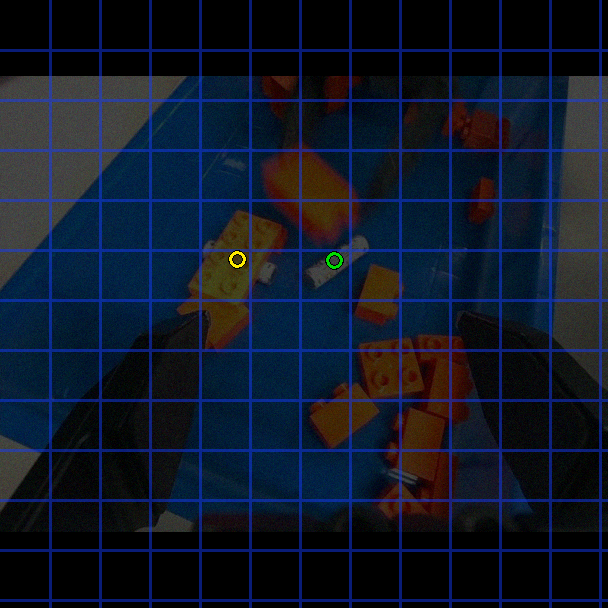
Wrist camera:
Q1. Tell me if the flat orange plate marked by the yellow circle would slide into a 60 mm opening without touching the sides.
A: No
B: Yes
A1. B: Yes

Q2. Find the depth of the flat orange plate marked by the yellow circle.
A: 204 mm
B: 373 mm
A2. A: 204 mm

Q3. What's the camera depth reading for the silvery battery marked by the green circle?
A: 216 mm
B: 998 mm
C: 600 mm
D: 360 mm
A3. A: 216 mm

